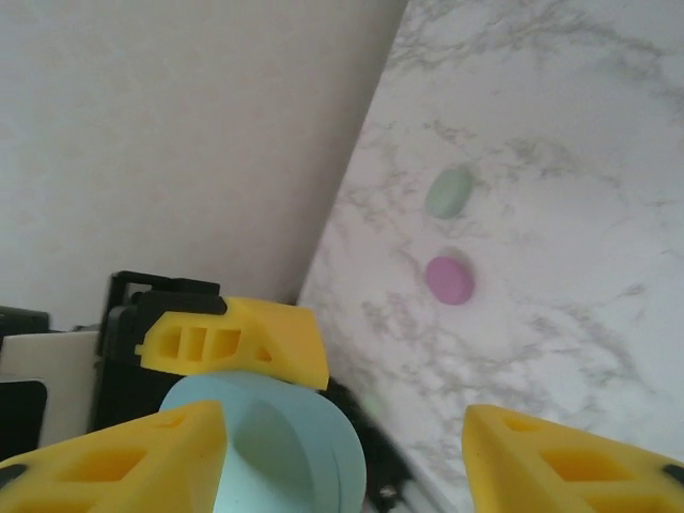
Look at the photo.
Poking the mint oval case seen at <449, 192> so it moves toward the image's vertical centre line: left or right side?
right
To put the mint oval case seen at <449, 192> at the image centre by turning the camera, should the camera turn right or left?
right
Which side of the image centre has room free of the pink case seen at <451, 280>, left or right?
left
